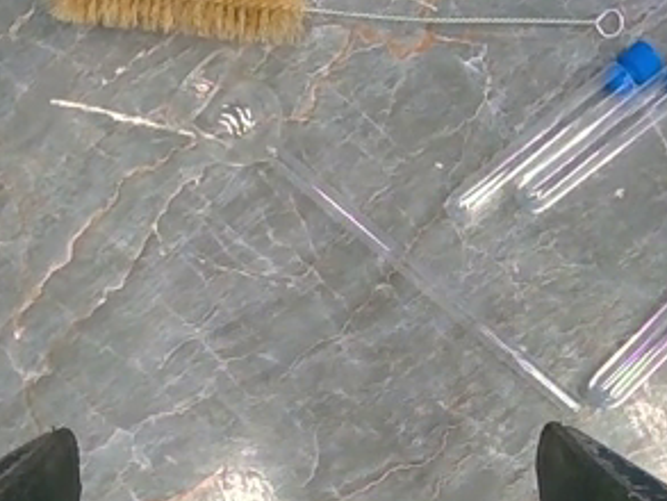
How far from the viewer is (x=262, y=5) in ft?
1.047

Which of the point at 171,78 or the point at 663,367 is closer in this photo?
the point at 663,367

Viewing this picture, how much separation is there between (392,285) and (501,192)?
0.164 ft

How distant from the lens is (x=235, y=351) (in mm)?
314

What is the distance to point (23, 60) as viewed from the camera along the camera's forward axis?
0.338 m

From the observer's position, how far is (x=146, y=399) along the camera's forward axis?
1.027ft

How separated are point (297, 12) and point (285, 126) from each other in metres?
0.039

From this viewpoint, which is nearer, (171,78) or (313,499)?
(313,499)

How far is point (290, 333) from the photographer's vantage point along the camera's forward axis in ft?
1.028

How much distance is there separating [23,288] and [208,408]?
8.1 centimetres

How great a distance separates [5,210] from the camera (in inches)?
12.93

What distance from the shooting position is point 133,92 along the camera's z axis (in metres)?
0.333

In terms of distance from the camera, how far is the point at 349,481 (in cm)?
30.3

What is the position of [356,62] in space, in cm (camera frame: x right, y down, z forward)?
(0.8, -6.7, 32.9)

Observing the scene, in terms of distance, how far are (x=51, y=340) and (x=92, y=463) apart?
1.84 inches

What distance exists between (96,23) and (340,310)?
140mm

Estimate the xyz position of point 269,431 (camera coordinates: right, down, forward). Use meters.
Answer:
(-0.022, 0.063, 0.308)

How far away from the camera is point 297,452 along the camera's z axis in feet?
1.004

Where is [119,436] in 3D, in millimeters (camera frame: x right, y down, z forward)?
(-76, 66, 311)

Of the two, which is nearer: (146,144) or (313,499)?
(313,499)

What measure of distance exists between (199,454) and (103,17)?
6.16 inches
